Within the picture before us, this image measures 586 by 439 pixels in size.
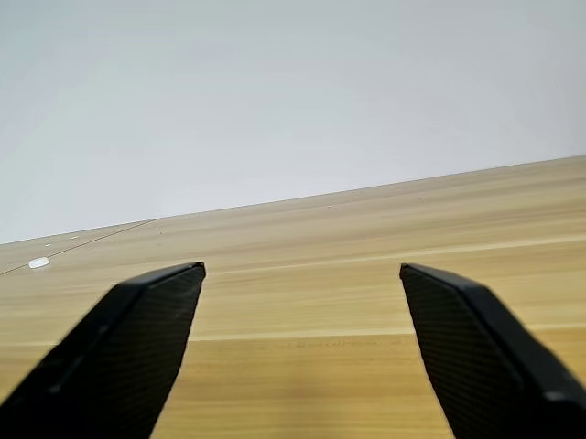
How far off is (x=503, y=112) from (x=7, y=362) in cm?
76.9

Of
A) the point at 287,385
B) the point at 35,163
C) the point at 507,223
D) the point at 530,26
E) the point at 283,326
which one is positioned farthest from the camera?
the point at 35,163

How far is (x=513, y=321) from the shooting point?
59 mm

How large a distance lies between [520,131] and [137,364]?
69.2 centimetres

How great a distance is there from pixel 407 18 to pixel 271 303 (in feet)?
1.788

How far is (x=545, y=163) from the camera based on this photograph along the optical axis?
1.749 feet

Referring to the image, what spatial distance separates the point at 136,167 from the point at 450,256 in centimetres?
64.0

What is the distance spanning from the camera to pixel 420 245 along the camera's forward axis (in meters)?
0.303

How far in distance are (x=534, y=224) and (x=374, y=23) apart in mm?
426

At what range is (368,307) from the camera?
0.214m

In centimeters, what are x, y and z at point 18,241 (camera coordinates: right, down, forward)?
(-71.4, 1.2, 70.5)

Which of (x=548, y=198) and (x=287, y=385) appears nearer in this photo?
(x=287, y=385)

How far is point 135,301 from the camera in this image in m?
0.063

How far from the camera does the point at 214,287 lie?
29.2 centimetres

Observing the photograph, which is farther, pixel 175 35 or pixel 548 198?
pixel 175 35

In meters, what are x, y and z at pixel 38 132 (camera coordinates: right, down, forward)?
(-0.573, -0.234, 0.610)

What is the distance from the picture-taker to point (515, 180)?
0.472 metres

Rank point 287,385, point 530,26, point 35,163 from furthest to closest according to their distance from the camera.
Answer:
point 35,163 > point 530,26 > point 287,385

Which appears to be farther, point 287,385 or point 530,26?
point 530,26

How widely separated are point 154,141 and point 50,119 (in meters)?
0.235

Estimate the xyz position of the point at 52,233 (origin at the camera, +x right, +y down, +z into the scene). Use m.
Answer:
(-0.611, -0.009, 0.692)

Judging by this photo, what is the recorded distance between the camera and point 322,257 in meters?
0.315

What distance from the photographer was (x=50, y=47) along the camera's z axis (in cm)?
54.3
